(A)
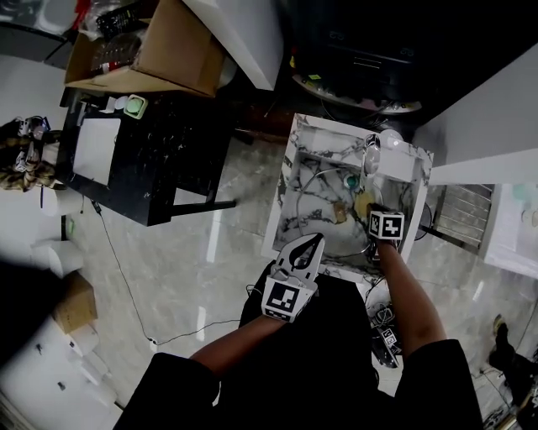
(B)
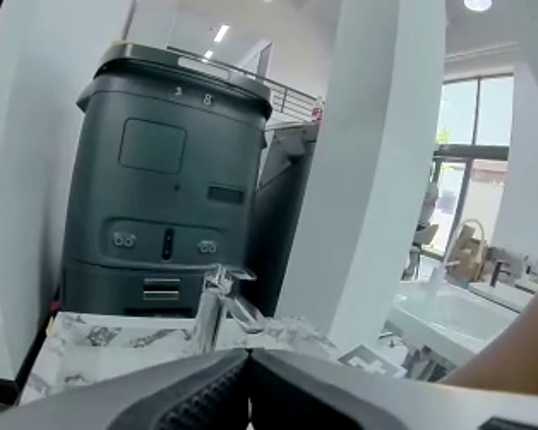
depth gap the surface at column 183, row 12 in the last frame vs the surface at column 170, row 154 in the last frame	352cm
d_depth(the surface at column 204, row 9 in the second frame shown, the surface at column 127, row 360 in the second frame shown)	386cm
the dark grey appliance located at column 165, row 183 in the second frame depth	63cm
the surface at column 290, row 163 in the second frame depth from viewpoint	105cm
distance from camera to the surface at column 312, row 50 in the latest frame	512cm
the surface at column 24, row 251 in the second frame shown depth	55cm
